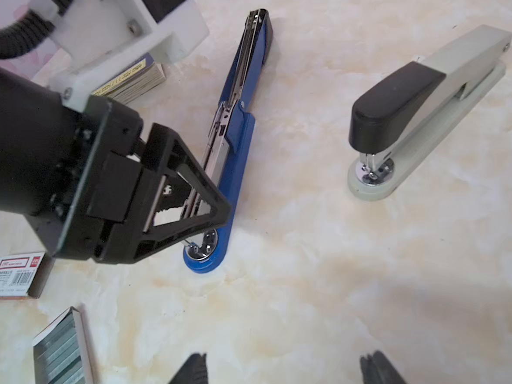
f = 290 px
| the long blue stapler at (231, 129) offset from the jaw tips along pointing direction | 20.5 cm |
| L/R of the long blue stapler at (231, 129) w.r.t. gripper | Left |
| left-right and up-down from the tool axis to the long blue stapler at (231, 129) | Left by 4.3 cm and up by 2.2 cm |
